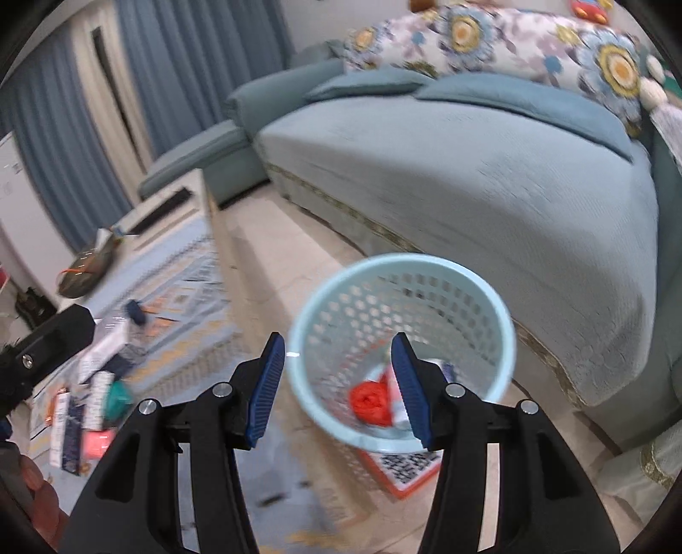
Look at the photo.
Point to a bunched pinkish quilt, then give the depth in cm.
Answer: This image doesn't seem to have a bunched pinkish quilt in it.
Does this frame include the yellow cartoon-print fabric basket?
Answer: no
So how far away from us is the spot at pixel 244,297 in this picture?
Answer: Roughly 34.7cm.
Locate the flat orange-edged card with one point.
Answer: 405,469
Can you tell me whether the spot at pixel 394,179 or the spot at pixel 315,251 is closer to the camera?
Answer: The spot at pixel 394,179, I think.
